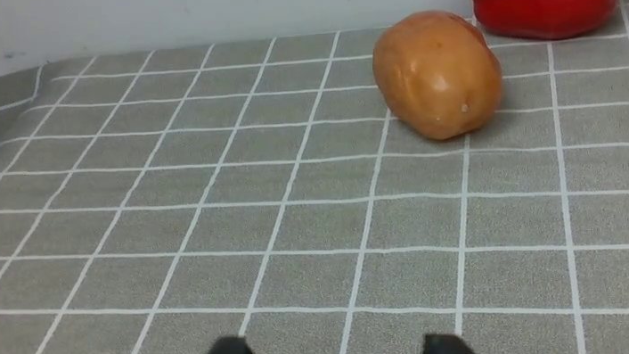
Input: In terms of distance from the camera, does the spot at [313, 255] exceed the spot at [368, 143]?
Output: No.
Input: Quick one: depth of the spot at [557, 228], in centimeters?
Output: 36.4 centimeters.
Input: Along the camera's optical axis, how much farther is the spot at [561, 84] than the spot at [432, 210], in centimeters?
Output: 7.1 centimeters.
